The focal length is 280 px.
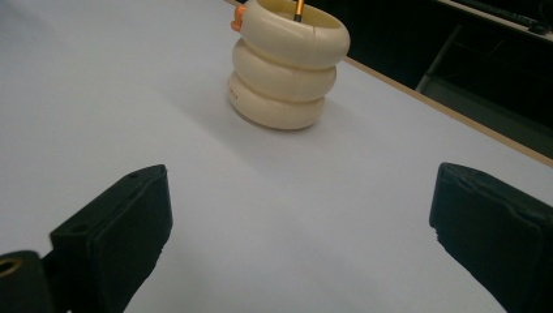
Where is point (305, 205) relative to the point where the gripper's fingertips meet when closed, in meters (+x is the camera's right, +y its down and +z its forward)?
(0.014, 0.031, 0.103)

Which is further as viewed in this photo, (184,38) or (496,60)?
(496,60)

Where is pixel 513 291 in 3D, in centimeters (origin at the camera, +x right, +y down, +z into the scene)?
(5.3, 3.0, 6.3)

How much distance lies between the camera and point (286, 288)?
0.532ft

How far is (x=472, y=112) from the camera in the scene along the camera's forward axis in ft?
5.127

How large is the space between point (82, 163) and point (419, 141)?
1.115 feet

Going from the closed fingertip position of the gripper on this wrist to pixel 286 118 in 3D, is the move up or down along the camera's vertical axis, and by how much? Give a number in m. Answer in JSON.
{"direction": "up", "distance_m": 0.042}

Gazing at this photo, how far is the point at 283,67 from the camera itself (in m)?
0.236

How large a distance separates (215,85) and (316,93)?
0.122 metres

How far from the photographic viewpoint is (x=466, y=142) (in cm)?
37.0

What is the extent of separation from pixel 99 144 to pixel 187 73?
144 mm

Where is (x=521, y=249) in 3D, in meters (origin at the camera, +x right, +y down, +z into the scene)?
(0.053, 0.020, 0.061)

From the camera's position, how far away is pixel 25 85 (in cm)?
23.8

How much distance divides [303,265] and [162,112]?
179mm

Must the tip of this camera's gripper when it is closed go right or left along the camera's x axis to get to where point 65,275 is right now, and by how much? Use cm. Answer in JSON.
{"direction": "left", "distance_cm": 5.1}

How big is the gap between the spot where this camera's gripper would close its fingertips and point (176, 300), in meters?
0.095

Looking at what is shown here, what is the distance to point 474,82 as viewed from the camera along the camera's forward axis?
1.665 metres

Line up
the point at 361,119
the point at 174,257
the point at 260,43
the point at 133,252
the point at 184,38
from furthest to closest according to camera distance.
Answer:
the point at 184,38, the point at 361,119, the point at 260,43, the point at 174,257, the point at 133,252

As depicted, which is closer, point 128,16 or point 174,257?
point 174,257

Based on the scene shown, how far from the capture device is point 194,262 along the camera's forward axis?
16.0 centimetres

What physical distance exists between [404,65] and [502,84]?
605 mm

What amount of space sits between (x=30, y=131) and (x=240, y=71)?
0.164 meters

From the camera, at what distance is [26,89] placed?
0.235m

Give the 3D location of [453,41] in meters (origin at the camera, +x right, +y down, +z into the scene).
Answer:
(0.925, -0.602, 1.468)

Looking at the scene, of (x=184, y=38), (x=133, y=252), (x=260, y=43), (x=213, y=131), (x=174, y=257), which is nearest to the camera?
(x=133, y=252)

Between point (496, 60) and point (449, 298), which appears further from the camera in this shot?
point (496, 60)

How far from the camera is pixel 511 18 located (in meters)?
1.195
